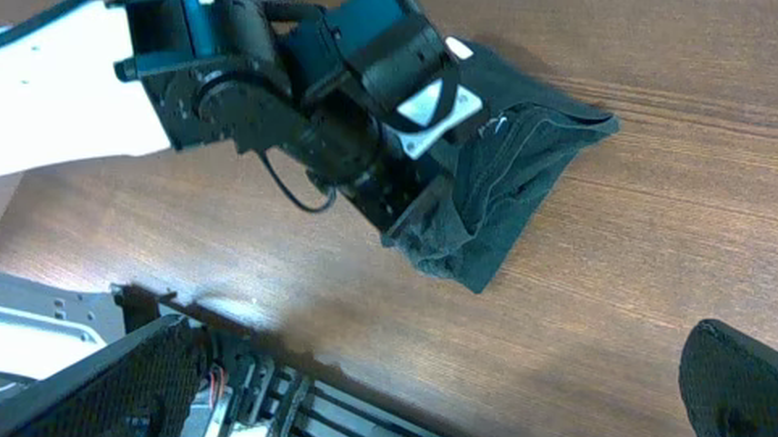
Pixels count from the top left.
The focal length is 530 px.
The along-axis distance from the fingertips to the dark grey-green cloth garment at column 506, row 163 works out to 378 millimeters.
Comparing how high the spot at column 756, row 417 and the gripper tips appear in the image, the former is lower.
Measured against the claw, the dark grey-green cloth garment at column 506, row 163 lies right.
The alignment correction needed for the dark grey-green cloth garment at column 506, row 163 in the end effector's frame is 61 millimeters to the right and 145 millimeters down.
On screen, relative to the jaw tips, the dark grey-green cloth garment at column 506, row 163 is higher.
